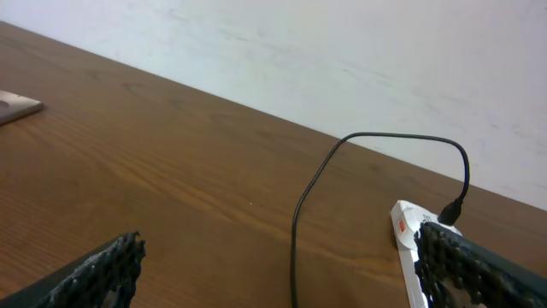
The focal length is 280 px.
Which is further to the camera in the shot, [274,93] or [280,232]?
[274,93]

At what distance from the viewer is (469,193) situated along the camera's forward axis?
1.816 ft

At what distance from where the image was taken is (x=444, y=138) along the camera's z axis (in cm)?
56.4

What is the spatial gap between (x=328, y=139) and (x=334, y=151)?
5.2 cm

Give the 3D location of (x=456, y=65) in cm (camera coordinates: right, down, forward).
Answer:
(34.2, -16.0, 50.6)

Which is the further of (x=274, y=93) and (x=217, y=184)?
(x=274, y=93)

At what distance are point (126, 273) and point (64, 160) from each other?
342 mm

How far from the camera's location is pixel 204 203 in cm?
34.7

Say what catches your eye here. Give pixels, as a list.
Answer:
- socket (409, 231)
- cable (304, 195)

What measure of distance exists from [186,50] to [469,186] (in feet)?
2.232

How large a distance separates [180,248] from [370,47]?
479 mm

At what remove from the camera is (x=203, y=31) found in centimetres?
59.4

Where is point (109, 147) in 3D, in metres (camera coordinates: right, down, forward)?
(-0.229, -0.007, 0.391)

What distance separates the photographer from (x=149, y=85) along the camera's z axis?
605mm

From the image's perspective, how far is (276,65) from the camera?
58.6 cm

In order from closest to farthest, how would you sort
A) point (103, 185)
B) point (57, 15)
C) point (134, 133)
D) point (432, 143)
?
point (103, 185)
point (134, 133)
point (432, 143)
point (57, 15)

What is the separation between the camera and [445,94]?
0.531 m

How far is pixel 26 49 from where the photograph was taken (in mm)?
605
